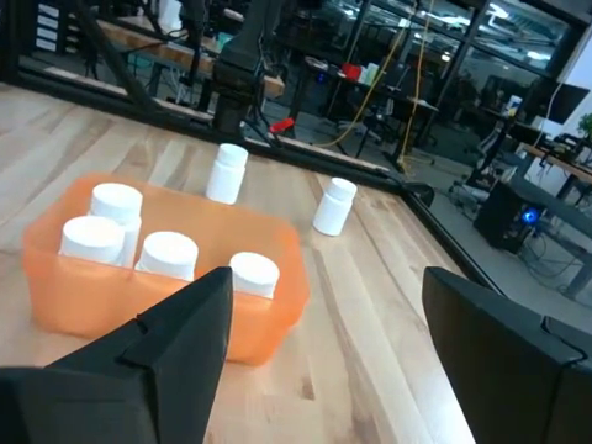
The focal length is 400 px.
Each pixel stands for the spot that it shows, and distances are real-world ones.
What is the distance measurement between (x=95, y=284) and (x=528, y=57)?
17.141 ft

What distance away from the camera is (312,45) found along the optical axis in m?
3.891

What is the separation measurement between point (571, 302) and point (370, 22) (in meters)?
3.001

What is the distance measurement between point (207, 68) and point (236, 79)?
991 millimetres

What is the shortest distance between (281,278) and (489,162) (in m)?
3.990

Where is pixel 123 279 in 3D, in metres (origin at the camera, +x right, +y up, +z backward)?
(-0.102, -0.034, -0.240)

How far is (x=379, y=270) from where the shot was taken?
19.53 inches

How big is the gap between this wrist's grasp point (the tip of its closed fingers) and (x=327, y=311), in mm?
288

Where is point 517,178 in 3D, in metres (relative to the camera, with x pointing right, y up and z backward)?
(1.890, 0.373, -3.403)

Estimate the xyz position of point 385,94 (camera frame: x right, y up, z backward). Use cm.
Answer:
(89.0, 126.9, -399.0)

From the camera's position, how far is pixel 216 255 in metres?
0.377

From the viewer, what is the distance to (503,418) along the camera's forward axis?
73 millimetres

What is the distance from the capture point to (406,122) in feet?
13.642

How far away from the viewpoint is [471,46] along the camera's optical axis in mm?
4252

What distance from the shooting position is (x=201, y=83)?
158.5 centimetres

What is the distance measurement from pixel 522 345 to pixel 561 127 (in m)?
4.241

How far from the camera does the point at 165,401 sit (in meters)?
0.064

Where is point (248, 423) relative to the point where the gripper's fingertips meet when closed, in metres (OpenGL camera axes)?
(-0.041, -0.110, -0.146)

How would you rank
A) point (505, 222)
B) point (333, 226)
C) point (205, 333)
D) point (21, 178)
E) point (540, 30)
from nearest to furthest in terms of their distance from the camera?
point (205, 333) → point (21, 178) → point (333, 226) → point (505, 222) → point (540, 30)

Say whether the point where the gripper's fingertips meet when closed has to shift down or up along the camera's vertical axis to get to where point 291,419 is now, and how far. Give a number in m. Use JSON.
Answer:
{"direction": "down", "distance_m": 0.114}

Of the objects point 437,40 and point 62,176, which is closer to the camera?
point 62,176

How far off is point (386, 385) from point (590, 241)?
12.413ft

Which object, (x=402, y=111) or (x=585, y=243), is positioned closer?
(x=585, y=243)

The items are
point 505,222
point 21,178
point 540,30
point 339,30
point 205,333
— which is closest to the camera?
point 205,333

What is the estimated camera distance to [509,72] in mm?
4393

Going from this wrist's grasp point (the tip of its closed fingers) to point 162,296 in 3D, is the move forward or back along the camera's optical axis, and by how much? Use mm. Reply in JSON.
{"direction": "forward", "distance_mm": 140}

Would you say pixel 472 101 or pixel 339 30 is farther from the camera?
pixel 472 101
